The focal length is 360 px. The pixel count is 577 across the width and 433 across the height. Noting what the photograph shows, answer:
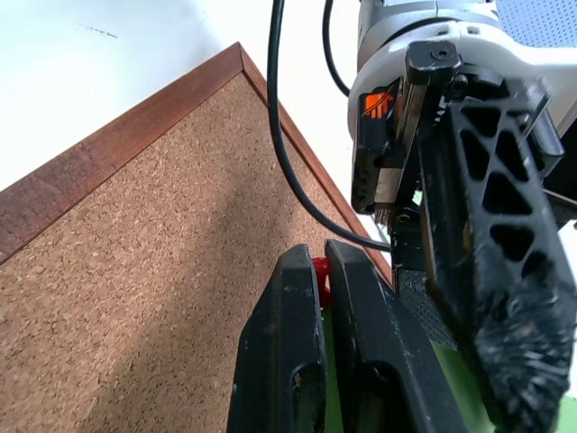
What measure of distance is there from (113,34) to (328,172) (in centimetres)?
21.0

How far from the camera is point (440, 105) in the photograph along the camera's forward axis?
94 mm

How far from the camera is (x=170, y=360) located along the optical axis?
0.475 feet

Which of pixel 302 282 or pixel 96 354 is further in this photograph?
pixel 96 354

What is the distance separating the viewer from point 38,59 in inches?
5.42

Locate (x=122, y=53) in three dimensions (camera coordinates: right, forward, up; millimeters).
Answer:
(-79, 170, 80)

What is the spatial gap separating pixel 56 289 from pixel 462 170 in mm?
129

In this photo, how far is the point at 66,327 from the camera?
0.390 feet

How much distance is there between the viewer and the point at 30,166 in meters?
0.124

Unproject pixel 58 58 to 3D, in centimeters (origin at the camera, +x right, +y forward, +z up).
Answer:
(-9.3, 14.4, 6.6)

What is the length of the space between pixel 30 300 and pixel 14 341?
13 millimetres

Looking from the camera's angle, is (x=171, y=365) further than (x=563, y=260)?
Yes

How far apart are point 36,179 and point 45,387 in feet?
0.228

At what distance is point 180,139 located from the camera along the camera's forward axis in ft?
0.606

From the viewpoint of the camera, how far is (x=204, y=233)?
0.179 metres

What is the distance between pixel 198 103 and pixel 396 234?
13.3 cm

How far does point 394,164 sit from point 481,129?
0.094 ft

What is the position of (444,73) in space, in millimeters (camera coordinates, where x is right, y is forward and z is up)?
(40, 87, 36)

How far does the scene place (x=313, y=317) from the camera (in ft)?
0.217

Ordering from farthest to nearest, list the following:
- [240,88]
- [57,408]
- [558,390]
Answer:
[240,88], [57,408], [558,390]

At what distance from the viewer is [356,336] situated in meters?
0.062

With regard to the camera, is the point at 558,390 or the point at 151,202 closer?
the point at 558,390

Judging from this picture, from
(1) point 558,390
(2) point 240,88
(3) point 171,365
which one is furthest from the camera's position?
(2) point 240,88
